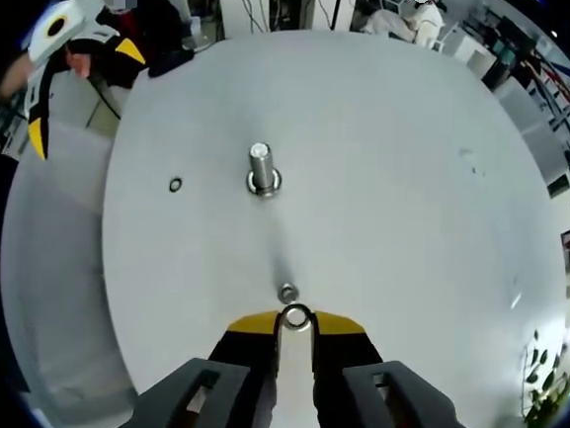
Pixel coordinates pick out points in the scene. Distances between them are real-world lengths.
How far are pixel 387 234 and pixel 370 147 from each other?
0.375 feet

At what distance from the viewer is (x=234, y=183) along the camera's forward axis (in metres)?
0.224

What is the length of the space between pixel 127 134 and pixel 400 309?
1.488ft

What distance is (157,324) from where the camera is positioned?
17.0cm

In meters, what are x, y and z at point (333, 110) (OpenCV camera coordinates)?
(0.068, -0.147, 0.267)

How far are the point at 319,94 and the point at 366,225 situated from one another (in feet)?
0.683

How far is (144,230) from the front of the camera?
20.5cm

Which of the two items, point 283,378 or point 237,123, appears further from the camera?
point 237,123

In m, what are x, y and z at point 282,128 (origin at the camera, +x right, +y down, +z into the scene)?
(-0.004, -0.109, 0.252)

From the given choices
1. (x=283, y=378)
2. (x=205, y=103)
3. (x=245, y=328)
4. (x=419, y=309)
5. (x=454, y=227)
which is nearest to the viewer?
(x=245, y=328)

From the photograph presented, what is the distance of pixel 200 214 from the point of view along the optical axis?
0.696 feet

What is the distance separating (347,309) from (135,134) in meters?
0.379

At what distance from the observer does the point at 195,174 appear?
0.751ft

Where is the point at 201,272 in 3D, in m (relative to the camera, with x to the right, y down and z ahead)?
(-0.084, 0.057, 0.192)

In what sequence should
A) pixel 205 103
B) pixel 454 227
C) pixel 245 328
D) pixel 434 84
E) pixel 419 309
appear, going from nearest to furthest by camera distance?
pixel 245 328 < pixel 419 309 < pixel 454 227 < pixel 205 103 < pixel 434 84

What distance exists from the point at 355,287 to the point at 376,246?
0.048 m

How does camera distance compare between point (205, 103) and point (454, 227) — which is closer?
point (454, 227)

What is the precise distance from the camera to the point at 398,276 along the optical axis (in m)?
0.192

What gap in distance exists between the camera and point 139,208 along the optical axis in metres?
0.215

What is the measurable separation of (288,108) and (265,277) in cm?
22.0

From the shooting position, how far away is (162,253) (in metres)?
0.197

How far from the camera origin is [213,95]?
0.913ft

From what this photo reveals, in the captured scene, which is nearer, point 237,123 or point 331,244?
point 331,244
